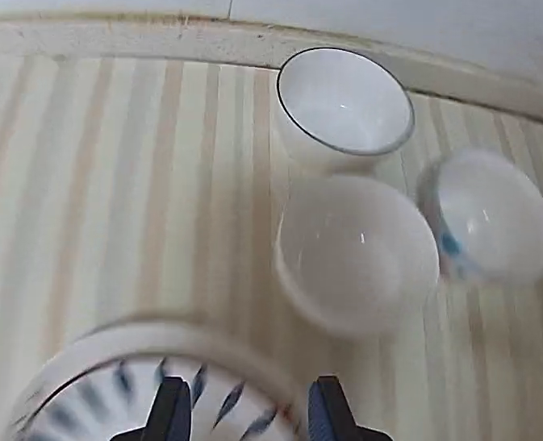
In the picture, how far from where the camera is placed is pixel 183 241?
364mm

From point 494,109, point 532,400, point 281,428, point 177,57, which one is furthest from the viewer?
point 494,109

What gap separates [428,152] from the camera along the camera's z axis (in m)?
0.457

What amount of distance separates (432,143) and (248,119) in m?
0.181

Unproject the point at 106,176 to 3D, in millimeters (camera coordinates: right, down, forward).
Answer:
(-130, -37, 377)

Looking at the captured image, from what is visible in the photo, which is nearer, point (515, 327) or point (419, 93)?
point (515, 327)

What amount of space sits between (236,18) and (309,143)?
14.6 cm

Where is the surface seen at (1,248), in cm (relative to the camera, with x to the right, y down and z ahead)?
(-20.3, 1.8, 33.3)

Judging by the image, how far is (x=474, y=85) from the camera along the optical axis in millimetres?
484

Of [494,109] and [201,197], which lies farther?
[494,109]

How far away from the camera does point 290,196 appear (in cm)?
40.1

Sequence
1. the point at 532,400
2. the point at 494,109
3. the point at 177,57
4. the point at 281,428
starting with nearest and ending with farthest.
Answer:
the point at 281,428 → the point at 532,400 → the point at 177,57 → the point at 494,109

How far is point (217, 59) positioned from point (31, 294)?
271 millimetres

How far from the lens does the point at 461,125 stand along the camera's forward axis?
486 mm

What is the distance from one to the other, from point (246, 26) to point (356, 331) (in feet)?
0.933

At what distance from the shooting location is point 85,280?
0.335 m

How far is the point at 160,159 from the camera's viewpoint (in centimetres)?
39.4

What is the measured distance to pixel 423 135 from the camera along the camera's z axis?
466 mm

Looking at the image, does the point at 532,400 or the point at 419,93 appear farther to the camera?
the point at 419,93

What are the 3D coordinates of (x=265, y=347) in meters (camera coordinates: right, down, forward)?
(-0.004, 0.089, 0.339)

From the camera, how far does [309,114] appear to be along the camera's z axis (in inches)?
17.47

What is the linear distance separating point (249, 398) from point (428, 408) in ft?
0.453

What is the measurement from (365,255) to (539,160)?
26.7 centimetres
